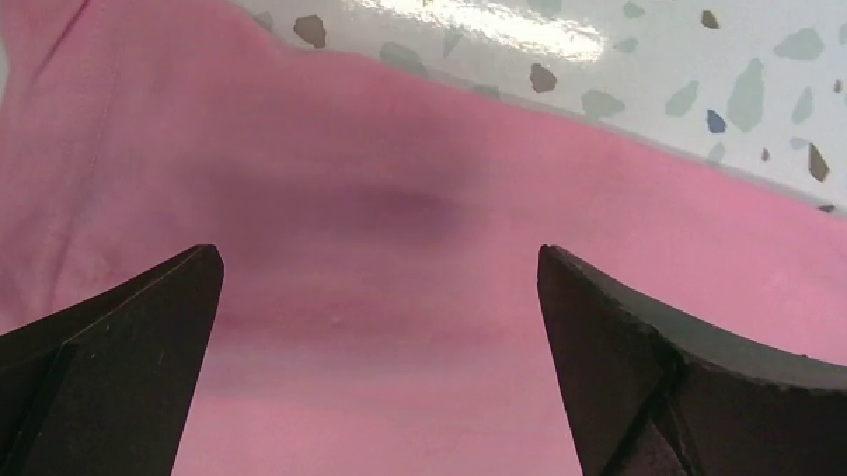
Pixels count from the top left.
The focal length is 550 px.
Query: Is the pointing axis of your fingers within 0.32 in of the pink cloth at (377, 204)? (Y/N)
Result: N.
